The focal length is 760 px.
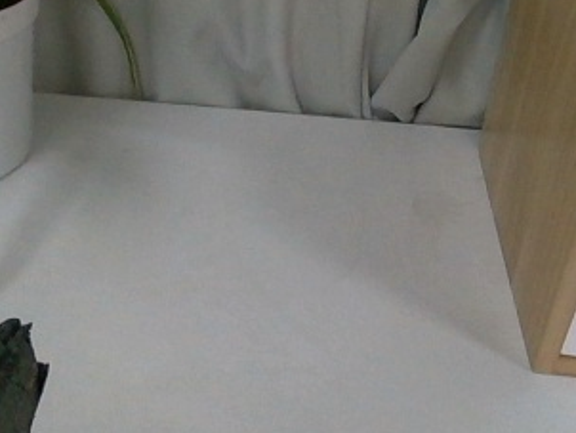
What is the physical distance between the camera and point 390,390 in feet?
1.334

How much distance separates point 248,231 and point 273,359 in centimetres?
11.9

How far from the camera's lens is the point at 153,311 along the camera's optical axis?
44.4 centimetres

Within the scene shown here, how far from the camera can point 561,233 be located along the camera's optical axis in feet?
1.286

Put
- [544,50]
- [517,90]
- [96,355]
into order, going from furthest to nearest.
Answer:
[517,90] → [544,50] → [96,355]

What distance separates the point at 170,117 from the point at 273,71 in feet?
0.315

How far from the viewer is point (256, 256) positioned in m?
0.495

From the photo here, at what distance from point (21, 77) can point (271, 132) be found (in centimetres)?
20.6

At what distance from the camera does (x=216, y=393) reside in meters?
0.397

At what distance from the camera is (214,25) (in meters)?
0.626

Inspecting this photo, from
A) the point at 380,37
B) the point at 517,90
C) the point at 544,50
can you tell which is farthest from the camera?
the point at 380,37

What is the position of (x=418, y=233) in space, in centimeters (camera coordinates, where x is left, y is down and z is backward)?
(-9.0, 1.2, -53.0)

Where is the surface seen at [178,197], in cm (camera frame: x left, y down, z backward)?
(7.9, -1.4, -54.6)

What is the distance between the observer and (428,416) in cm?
39.2

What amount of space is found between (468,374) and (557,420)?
1.99 inches

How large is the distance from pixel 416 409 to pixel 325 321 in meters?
0.079

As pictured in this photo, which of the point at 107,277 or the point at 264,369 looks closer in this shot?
the point at 264,369

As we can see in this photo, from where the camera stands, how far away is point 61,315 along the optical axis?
0.434m

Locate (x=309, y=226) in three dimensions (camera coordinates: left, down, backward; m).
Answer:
(-0.015, 0.006, -0.528)

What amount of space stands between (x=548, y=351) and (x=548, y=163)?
0.104m

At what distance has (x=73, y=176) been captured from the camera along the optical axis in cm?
55.9

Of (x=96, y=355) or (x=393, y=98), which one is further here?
(x=393, y=98)

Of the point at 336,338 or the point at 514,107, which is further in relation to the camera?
the point at 514,107
